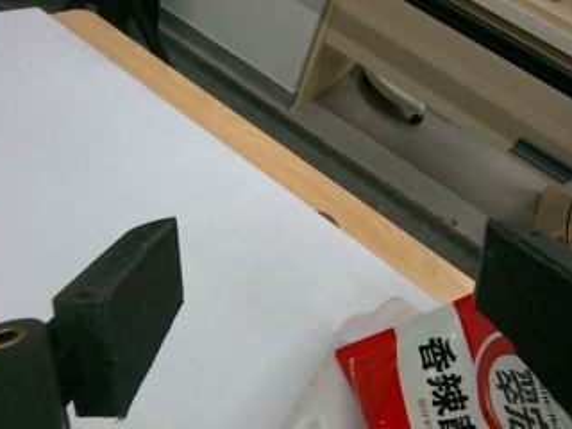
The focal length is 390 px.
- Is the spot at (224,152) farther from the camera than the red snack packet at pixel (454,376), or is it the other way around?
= spot at (224,152)
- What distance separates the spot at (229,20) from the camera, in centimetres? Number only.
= 158.2
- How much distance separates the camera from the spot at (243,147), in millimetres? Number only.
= 548
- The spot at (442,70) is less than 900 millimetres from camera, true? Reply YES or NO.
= NO
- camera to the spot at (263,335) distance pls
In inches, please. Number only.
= 14.4
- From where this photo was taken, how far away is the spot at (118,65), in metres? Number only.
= 0.582
